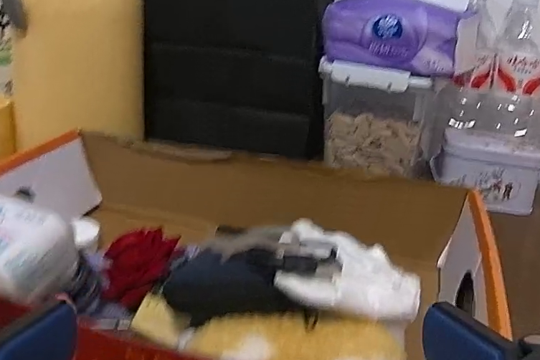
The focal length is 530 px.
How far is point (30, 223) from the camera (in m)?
0.27
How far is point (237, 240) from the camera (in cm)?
25.7
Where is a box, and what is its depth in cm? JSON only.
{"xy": [503, 168], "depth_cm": 48.7}
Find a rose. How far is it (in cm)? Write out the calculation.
Position in the image: (140, 255)
Endpoints: (117, 302), (151, 228)
Size in the image = √((151 - 117)² + (302 - 228)²) = 81 px
Actual size ≈ 5.0 cm
Distance from the camera = focal length × actual size / size in the image = 530 × 5.0 / 81 = 32.7 cm
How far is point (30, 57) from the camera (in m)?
0.47
